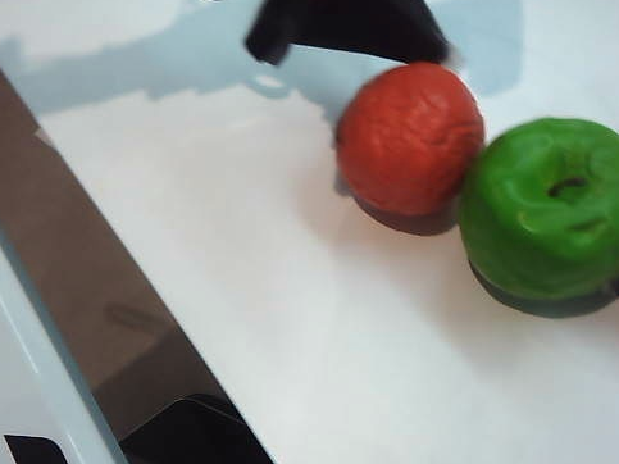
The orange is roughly 0.065 m across.
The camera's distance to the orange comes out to 0.270 m.
